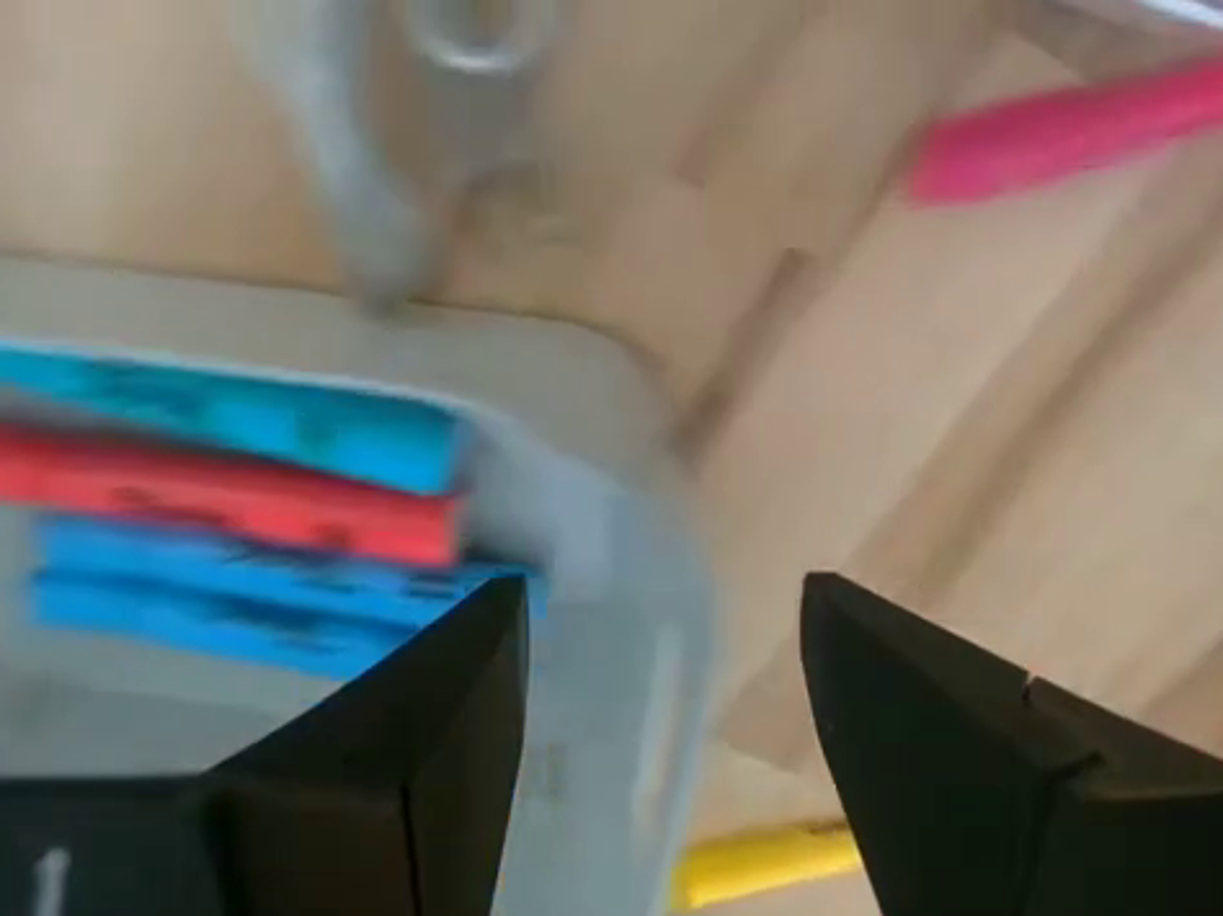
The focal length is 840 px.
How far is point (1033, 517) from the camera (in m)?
0.192
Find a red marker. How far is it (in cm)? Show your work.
Position in the image: (1, 463)
Edges: (190, 523), (201, 452)
Size in the image = sqrt((201 - 190)**2 + (523 - 452)**2) = 72 px
True size ~ 1.6 cm
Depth = focal length * true size / size in the image = 840 * 1.6 / 72 = 18.7 cm
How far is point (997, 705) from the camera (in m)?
0.069
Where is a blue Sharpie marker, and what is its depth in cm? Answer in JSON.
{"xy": [396, 594], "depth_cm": 19.3}
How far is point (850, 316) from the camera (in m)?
0.174
